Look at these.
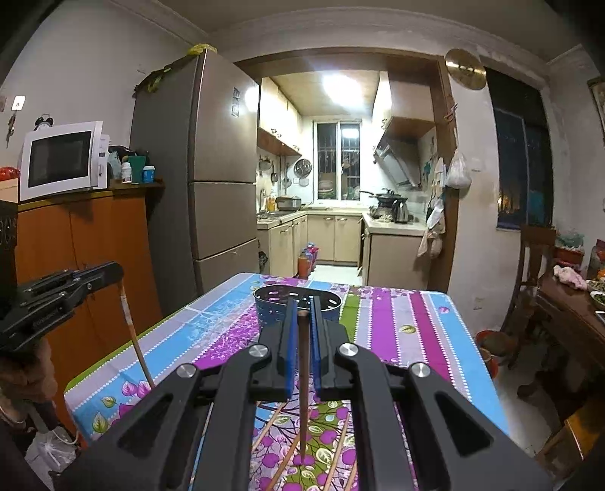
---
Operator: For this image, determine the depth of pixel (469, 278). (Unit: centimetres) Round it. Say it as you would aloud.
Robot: one hundred thirty-three centimetres
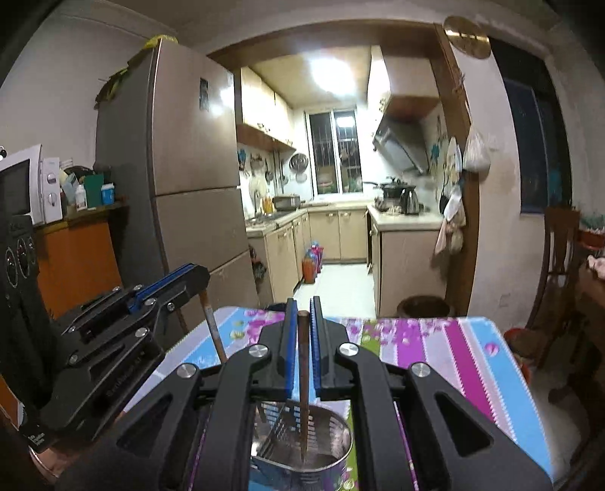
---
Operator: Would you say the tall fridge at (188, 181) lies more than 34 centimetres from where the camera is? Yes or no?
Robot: yes
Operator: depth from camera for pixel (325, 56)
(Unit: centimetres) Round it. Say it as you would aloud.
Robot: one hundred sixty-one centimetres
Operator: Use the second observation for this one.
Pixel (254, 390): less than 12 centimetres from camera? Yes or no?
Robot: yes
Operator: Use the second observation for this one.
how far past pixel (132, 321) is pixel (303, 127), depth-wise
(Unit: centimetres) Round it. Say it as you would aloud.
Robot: three hundred one centimetres
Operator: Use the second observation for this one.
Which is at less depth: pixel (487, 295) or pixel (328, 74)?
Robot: pixel (487, 295)
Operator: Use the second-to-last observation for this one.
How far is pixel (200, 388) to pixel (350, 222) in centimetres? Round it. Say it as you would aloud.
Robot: three hundred sixteen centimetres
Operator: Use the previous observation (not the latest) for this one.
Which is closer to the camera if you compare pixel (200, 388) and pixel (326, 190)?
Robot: pixel (200, 388)
